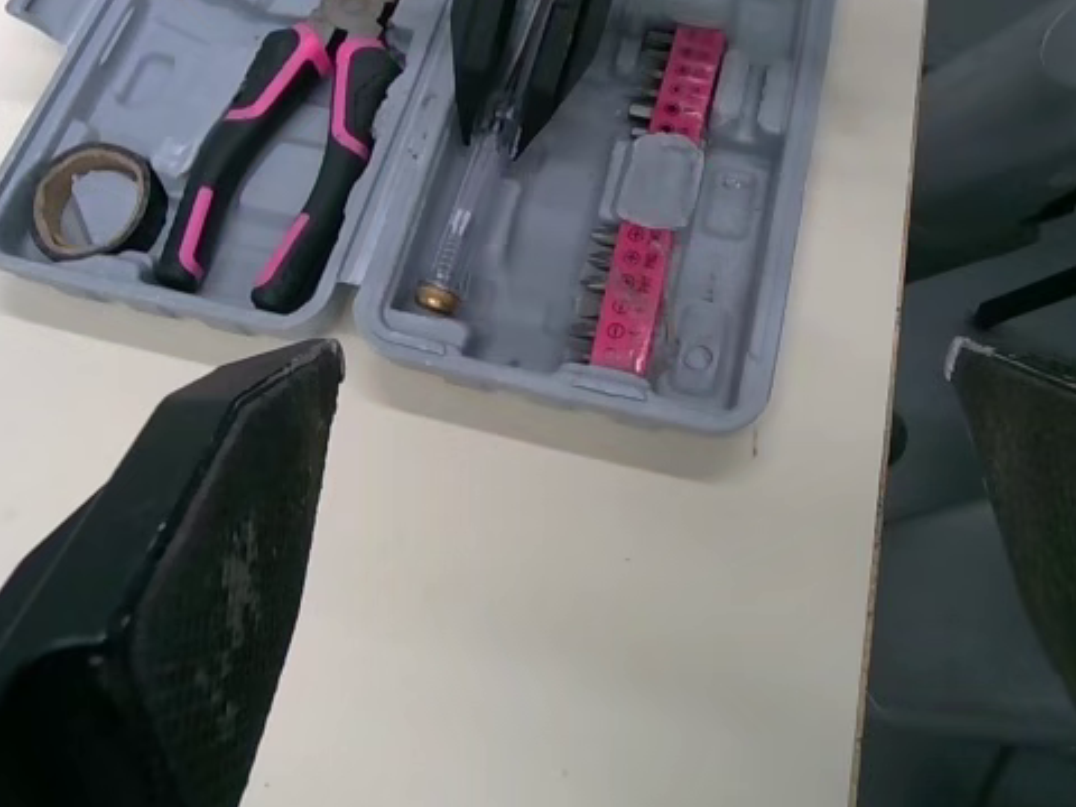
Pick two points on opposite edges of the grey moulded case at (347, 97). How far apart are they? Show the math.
True size ≈ 25.2 cm
Opposite edges: (59, 41), (803, 187)
Apparent size = √((803 − 59)² + (187 − 41)²) = 758 px
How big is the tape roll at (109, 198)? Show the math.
True size ≈ 4.0 cm
Opposite edges: (35, 208), (164, 191)
Apparent size = √((164 − 35)² + (208 − 191)²) = 130 px
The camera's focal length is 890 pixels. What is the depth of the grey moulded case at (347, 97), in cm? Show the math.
Depth = focal length × true size ÷ apparent size = 890 × 25.2 ÷ 758 = 29.6 cm
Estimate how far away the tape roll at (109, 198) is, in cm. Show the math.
Depth = focal length × true size ÷ apparent size = 890 × 4.0 ÷ 130 = 27.4 cm
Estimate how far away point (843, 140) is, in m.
0.294
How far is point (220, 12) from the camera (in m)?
0.311
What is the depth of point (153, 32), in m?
0.310
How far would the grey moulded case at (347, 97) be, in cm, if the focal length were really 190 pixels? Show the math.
Depth = focal length × true size ÷ apparent size = 190 × 25.2 ÷ 758 = 6.3 cm
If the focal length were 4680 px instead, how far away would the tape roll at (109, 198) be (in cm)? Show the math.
Depth = focal length × true size ÷ apparent size = 4680 × 4.0 ÷ 130 = 144.0 cm
